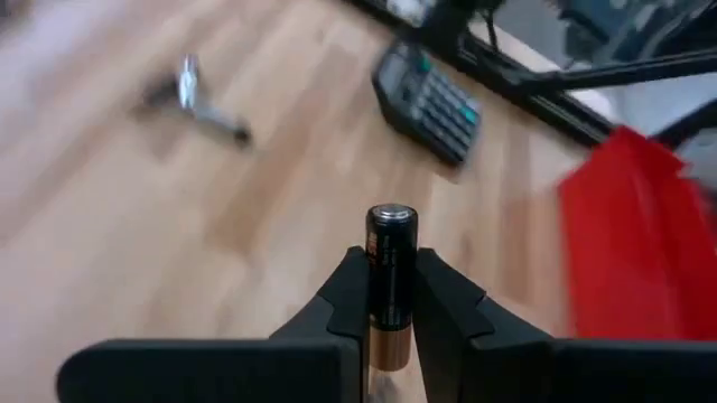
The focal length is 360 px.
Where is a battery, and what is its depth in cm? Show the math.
Location: (392, 218)
Endpoints: (391, 204), (391, 369)
Apparent size = 369 - 204 = 165 px
True size ≈ 4.7 cm
Depth = focal length * true size / apparent size = 360 * 4.7 / 165 = 10.3 cm
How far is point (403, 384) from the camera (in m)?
0.273
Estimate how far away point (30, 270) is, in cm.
21.8
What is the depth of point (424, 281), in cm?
8.5
